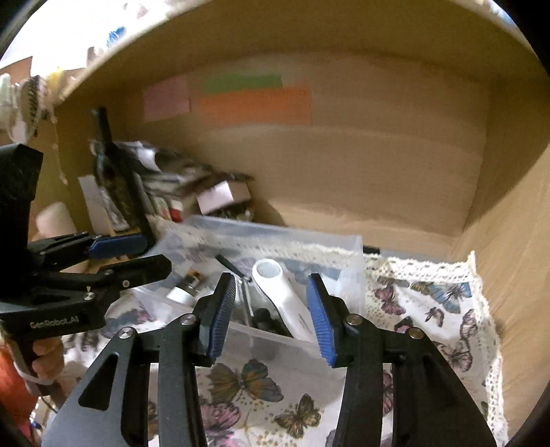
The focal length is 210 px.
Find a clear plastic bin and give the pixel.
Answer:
(347,248)

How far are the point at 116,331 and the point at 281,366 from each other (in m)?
0.224

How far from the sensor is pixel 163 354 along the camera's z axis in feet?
0.180

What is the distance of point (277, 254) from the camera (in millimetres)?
343

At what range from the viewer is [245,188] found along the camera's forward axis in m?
0.397

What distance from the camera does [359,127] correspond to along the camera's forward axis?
0.283m

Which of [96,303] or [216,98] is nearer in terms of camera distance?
[96,303]

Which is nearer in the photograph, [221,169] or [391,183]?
[391,183]

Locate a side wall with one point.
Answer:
(516, 224)

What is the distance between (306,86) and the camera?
10.83 inches

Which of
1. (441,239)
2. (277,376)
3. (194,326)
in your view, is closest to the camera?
(194,326)

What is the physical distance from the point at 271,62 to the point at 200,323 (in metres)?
0.362

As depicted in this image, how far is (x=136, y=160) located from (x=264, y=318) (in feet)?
1.089

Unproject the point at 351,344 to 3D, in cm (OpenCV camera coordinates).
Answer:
(3.0, 4.3, 6.7)

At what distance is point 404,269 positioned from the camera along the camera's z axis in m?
0.287

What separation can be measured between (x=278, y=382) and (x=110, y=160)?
393 mm

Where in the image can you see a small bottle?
[187,287]

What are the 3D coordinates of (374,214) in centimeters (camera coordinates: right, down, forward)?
(18.6, -2.4, 34.7)

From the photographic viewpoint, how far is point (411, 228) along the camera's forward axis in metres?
0.330

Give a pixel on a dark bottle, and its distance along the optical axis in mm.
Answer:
[117,186], 279 mm

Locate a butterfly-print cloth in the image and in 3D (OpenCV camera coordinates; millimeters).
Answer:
(430, 303), at (232, 109, 229)

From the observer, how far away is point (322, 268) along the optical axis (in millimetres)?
316
